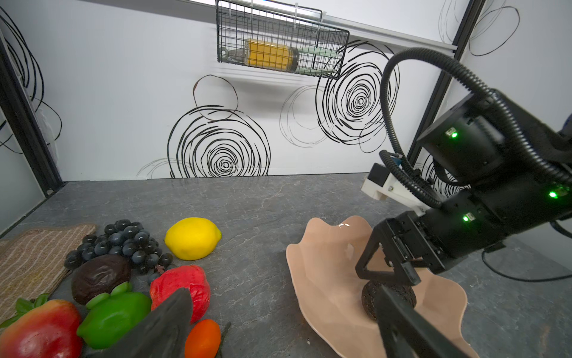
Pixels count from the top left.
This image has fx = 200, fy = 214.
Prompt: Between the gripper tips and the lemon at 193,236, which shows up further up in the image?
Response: The lemon at 193,236.

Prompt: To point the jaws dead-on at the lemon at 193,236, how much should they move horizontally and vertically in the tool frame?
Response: Left 5.9 in, then down 5.4 in.

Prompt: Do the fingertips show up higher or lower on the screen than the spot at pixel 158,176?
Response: Lower.

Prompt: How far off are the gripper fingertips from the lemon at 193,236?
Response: 11.2 in.

